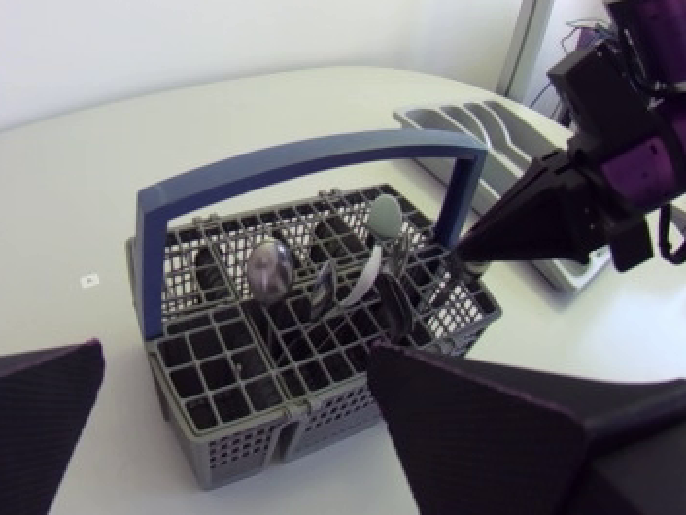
The camera sees point x=117, y=214 at a depth of 43.8 cm.
The real-world distance between point x=391, y=389 and point x=261, y=107 is approximately 64.4 cm.
Going straight from point x=117, y=214 to point x=84, y=251 covers 6.4 cm.
The scene depth at point x=84, y=251 is 39.1 cm.
The vector from point x=224, y=409 to point x=22, y=113 has a length of 62.3 cm.
Point x=22, y=113 is at a depth of 53.1 cm.
